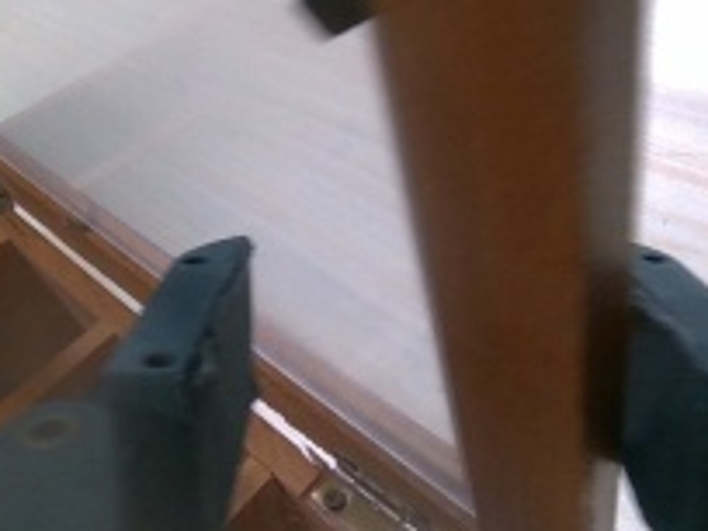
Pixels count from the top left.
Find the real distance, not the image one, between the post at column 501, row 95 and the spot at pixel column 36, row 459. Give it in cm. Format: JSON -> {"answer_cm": 4.8}
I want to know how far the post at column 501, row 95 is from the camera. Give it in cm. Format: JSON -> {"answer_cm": 5.6}
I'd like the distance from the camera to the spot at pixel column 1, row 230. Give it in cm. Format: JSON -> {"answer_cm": 23.4}
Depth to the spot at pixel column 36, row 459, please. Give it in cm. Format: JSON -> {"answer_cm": 6.3}
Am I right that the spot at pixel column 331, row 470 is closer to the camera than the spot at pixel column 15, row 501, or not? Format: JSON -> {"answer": false}
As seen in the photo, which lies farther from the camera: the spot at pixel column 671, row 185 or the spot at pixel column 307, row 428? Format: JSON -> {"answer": "spot at pixel column 671, row 185"}
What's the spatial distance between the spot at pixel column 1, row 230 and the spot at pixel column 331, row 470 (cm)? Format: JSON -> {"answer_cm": 13.9}
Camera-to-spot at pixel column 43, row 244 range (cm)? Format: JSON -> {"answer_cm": 22.9}
